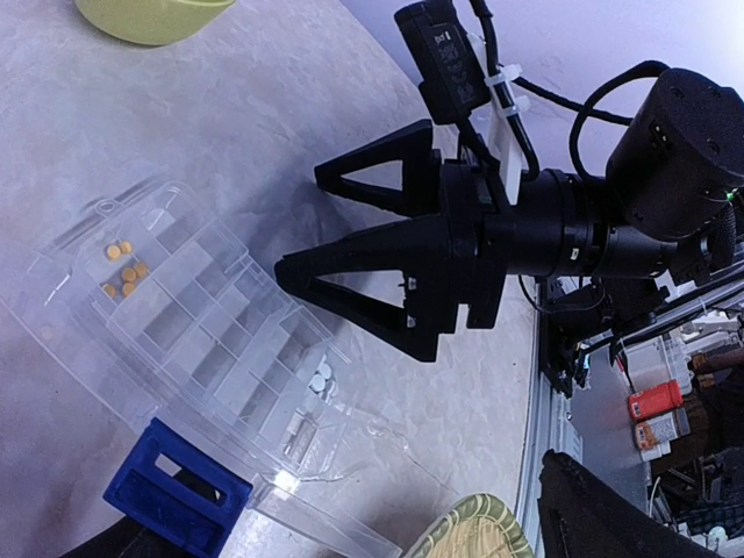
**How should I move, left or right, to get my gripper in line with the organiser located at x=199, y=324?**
I'm going with left.

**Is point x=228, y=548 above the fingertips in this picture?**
No.

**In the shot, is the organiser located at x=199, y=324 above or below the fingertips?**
In the shot, the organiser located at x=199, y=324 is above the fingertips.

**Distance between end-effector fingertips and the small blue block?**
Roughly 50 millimeters.

